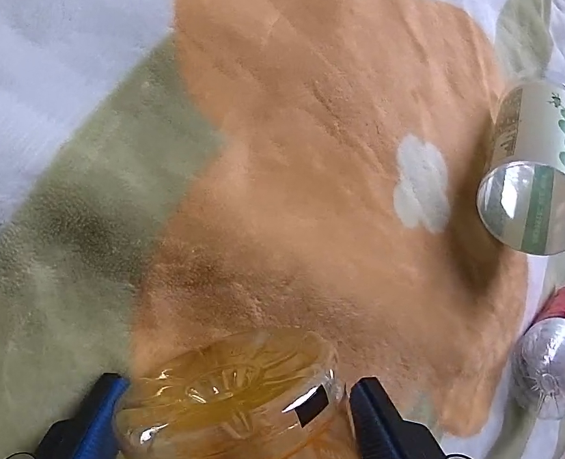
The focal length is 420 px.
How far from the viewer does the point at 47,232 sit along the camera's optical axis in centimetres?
10.2

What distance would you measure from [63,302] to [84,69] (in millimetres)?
70

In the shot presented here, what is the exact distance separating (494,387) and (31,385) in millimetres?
252

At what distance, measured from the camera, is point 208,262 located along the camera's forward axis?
130mm

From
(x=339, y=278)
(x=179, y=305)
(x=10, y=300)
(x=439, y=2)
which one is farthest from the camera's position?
(x=439, y=2)

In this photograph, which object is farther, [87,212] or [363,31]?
[363,31]

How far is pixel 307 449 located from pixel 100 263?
7.4 centimetres

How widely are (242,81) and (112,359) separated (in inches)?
4.00

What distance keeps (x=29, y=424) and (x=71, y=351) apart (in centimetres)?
2.5

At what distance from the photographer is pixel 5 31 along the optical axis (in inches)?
3.81

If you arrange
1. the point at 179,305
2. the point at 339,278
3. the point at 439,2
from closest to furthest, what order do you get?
1. the point at 179,305
2. the point at 339,278
3. the point at 439,2

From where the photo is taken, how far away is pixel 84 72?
0.11m

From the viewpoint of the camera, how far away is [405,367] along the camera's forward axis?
18.2cm

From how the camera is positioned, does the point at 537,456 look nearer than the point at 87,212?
No

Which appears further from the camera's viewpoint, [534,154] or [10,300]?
[534,154]

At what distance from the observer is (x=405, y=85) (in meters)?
0.20

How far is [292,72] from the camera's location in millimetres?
158

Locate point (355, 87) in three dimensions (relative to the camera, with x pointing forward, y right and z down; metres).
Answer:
(0.178, 0.033, -0.063)

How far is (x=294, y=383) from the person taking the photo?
96 mm

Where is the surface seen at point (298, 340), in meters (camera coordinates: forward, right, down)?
(0.116, 0.005, 0.031)

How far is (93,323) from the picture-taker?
108mm

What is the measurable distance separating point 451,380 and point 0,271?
0.21 metres

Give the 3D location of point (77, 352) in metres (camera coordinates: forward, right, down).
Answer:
(0.104, -0.057, 0.033)
